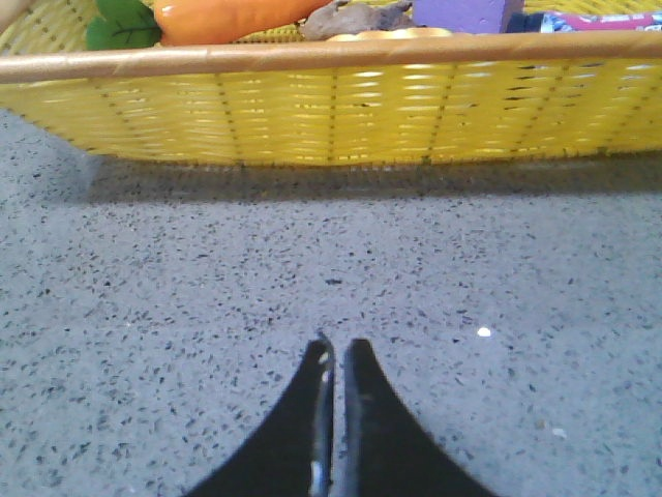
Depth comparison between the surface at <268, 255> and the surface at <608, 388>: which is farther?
The surface at <268, 255>
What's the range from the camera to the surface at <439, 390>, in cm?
15.8 cm
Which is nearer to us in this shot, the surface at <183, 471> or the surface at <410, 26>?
The surface at <183, 471>
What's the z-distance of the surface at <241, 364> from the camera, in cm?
16.5 cm
